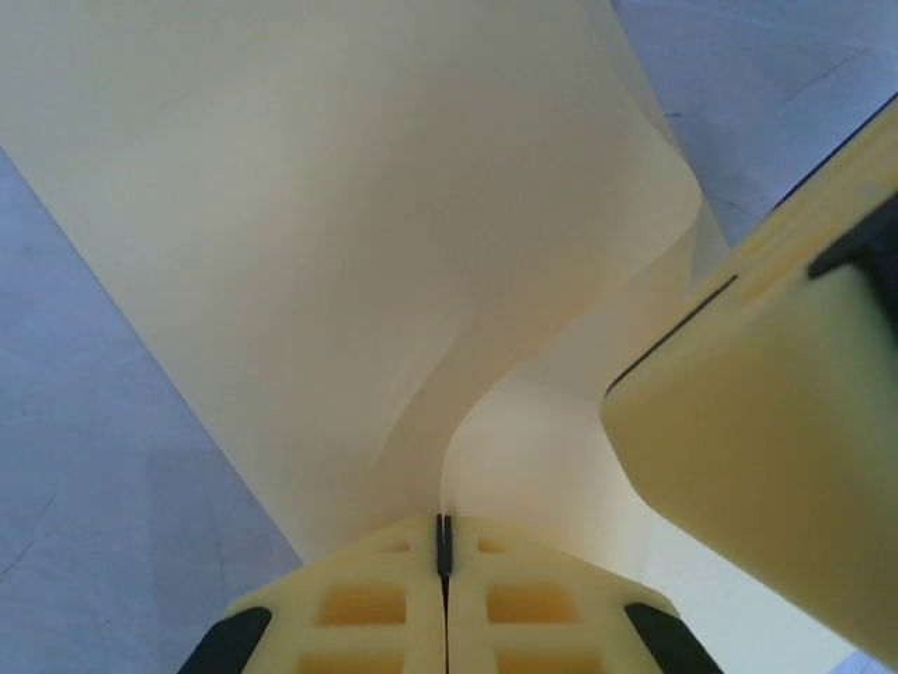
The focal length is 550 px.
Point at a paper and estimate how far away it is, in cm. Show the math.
Position in the image: (352, 252)
Endpoints: (105, 287), (688, 287)
Apparent size = 688 - 105 = 583 px
Physical size ≈ 9.9 cm
Distance = focal length × physical size / apparent size = 550 × 9.9 / 583 = 9.3 cm
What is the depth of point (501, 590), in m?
0.07
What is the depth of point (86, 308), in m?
0.08
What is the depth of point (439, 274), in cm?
9.2
